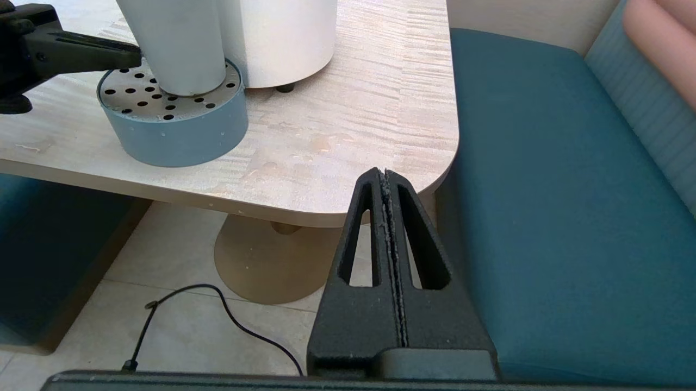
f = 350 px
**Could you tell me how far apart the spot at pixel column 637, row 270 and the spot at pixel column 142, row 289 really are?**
Around 110.9 cm.

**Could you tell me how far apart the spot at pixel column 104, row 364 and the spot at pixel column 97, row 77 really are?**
Around 75.5 cm.

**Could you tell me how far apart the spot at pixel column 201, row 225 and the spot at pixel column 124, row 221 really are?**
Around 20.2 cm.

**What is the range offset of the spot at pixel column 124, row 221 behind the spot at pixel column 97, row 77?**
Around 58.5 cm.

